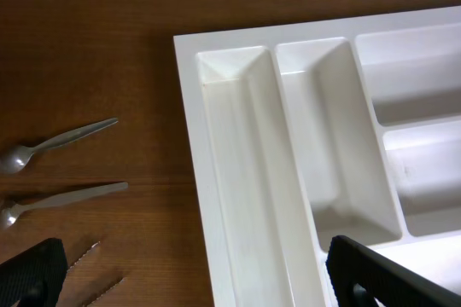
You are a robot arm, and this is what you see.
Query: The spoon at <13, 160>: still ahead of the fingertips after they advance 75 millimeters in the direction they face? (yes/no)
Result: Yes
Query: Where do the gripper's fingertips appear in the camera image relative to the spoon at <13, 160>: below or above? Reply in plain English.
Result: In the camera image, the gripper's fingertips are below the spoon at <13, 160>.
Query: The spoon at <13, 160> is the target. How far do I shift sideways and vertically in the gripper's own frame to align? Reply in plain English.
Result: To line the gripper up with the spoon at <13, 160> in its own frame, it should move 185 millimeters left and 54 millimeters down.
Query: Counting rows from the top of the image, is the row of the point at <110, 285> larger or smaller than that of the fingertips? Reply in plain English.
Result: The row number is larger for the point at <110, 285>.
